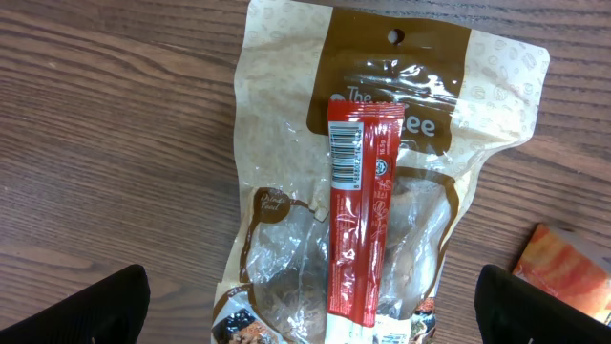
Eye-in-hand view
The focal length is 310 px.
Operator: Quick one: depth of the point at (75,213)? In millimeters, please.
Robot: 217 mm.
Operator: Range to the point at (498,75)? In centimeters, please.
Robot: 15.1 cm.
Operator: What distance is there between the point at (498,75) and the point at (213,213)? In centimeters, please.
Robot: 18.1 cm.
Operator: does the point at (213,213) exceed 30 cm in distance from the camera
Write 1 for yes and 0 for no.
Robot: 0
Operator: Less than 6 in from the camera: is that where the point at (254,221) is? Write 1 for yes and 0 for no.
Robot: 0
